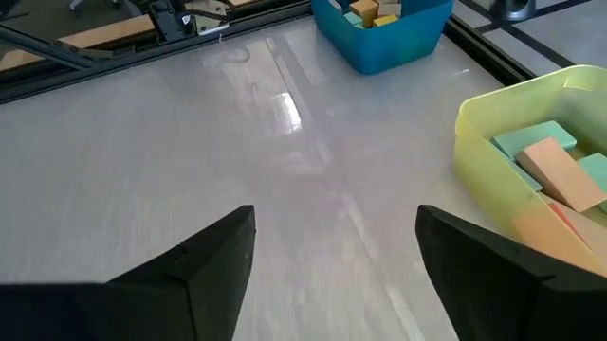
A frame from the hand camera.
### To point the jaws dead-on at the yellow bin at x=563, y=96, how much should they move horizontally and vertically in the gripper's frame?
A) 21.7 cm to the right / 2.3 cm down
B) 21.7 cm to the left / 2.3 cm up
C) 21.7 cm to the left / 2.3 cm down
D) 21.7 cm to the right / 2.3 cm up
D

### From the fingertips, how far forward (along the gripper axis) is the yellow bin?
A) 7.7 cm
B) 17.5 cm
C) 11.6 cm
D) 5.1 cm
B

